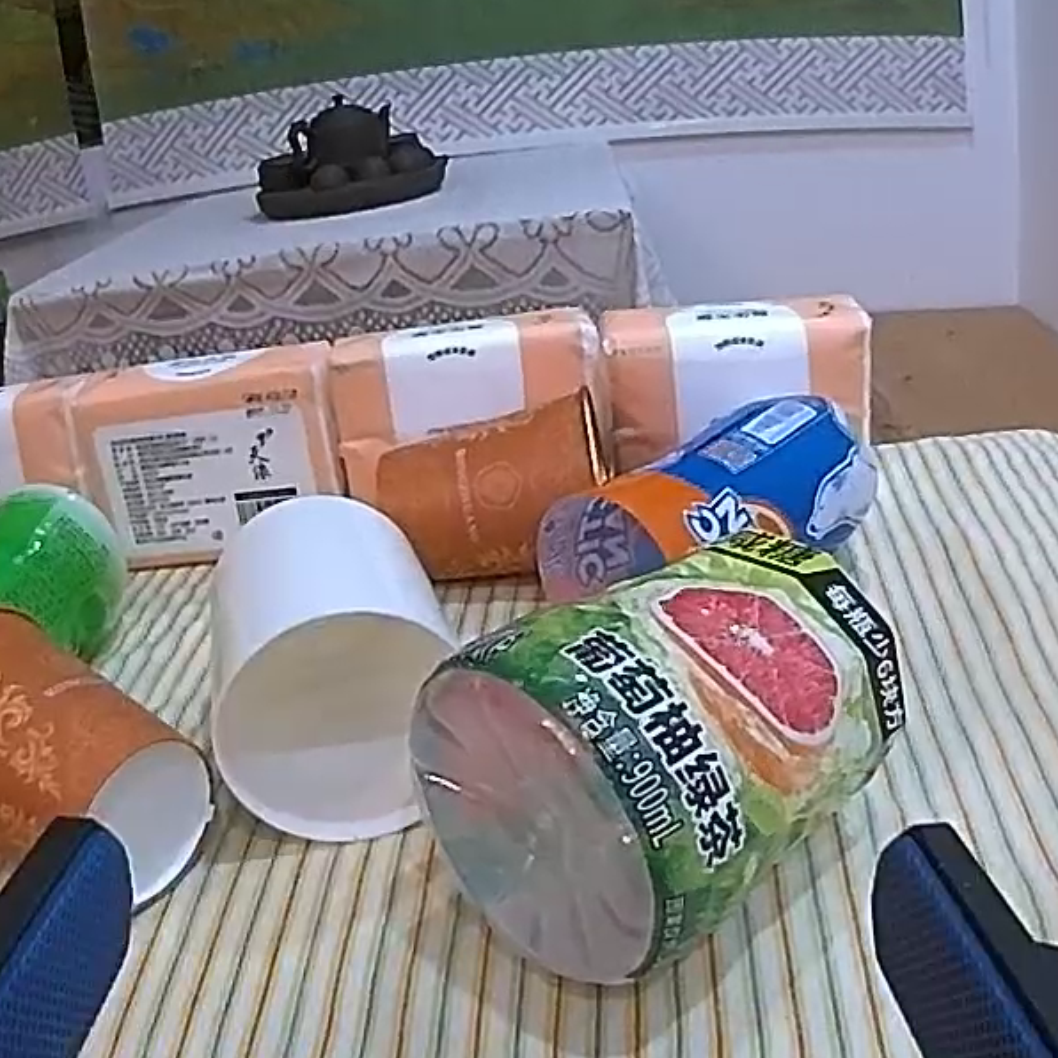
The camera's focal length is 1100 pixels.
distance from camera to the grapefruit-label bottle seen at column 663, row 753, in cm? Leave out the unit. 21.4
Is the grapefruit-label bottle seen at column 663, row 753 more than 4 cm wide, edge to edge? yes
length the grapefruit-label bottle seen at column 663, row 753 please
In cm, please. Leave out the unit. 12.3
What's the depth of the blue-label bottle seen at column 716, row 490 in this frame, in cm? Leave out the unit. 35.8
